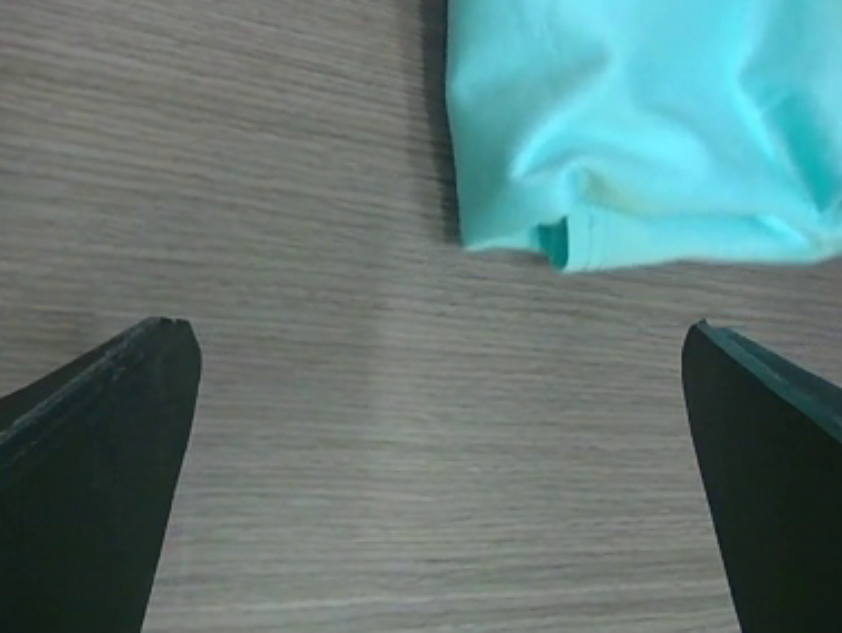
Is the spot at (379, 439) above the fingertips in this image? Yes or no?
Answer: No
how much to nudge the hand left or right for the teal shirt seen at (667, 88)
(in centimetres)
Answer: 7.3 cm to the right
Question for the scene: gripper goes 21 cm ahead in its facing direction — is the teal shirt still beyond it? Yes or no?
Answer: No
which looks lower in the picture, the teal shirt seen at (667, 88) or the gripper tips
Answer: The gripper tips
